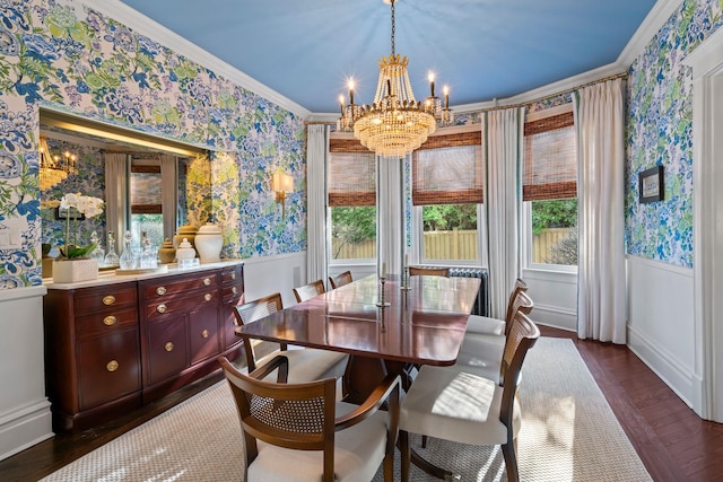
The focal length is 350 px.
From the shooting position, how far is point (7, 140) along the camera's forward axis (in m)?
2.07

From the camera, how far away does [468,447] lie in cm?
204

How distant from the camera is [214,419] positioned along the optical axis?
2410mm

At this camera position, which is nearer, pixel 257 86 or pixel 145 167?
pixel 145 167

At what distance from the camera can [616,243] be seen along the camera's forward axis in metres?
3.74

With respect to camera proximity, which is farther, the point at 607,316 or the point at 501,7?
the point at 607,316

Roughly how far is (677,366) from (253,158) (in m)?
4.41

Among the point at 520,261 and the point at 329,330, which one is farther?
the point at 520,261

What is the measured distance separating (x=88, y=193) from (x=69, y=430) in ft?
5.73

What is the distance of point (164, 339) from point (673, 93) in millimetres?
4410

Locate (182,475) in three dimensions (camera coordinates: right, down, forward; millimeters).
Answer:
(-945, 1240, 1846)

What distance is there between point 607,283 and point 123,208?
16.0ft

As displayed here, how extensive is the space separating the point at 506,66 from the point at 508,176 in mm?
1373

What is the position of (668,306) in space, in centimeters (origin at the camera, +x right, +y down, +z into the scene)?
(249, 53, 284)

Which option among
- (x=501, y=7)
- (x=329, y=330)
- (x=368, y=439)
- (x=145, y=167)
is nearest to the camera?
(x=368, y=439)

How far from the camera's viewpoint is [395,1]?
259 centimetres

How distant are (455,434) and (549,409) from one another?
4.45ft

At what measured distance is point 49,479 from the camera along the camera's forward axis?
183 centimetres

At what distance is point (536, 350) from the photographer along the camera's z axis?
3.58 m

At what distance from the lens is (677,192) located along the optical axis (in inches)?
106

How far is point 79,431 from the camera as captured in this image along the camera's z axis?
88.7 inches

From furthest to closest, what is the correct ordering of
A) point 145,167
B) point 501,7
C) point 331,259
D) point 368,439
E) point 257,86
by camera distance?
point 331,259
point 257,86
point 145,167
point 501,7
point 368,439

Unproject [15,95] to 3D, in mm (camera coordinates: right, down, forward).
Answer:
(-2078, -875, 2100)
